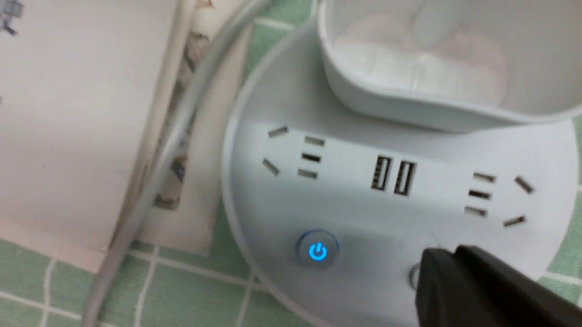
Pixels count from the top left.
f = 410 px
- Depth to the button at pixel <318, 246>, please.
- 15.6 centimeters
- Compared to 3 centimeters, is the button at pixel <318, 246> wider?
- Nope
